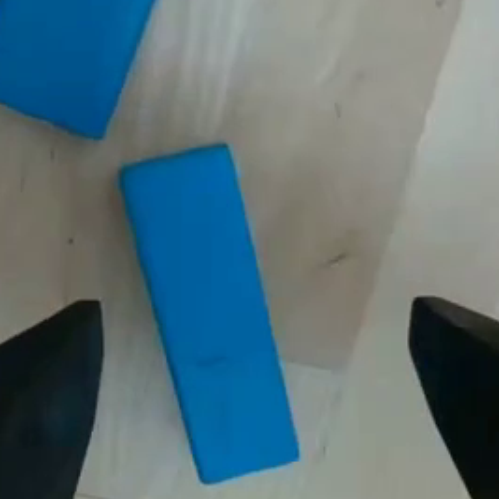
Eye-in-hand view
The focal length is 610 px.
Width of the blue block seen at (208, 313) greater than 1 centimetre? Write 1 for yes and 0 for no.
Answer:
1
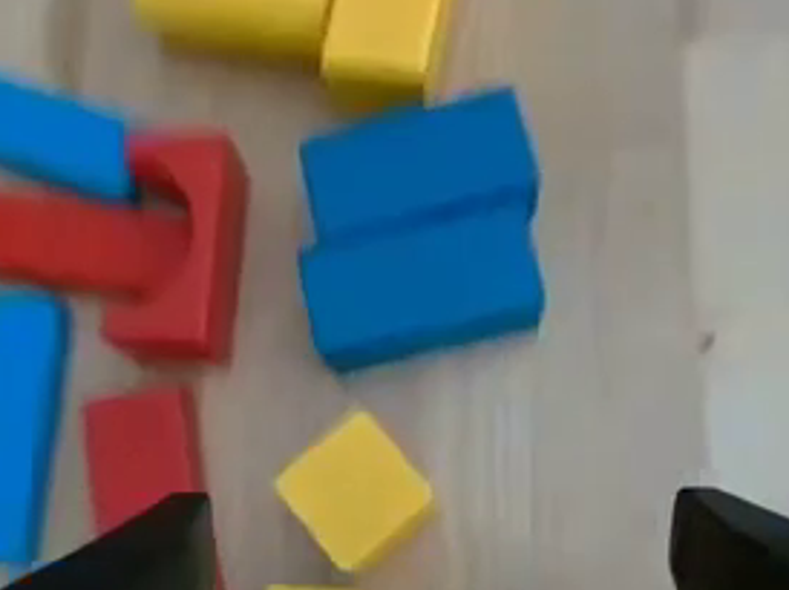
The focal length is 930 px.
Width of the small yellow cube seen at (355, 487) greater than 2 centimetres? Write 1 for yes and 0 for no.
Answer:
1
